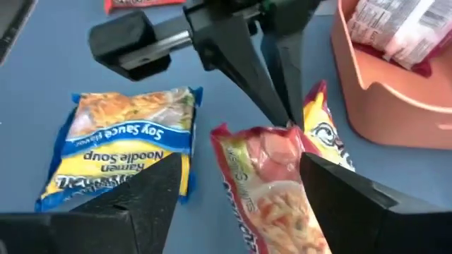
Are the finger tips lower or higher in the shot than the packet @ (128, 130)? Lower.
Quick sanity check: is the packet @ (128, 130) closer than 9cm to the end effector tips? Nope.
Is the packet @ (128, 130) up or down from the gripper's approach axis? Down.
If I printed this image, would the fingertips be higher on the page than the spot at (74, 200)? Yep.
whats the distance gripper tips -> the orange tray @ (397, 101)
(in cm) Approx. 12.7cm.
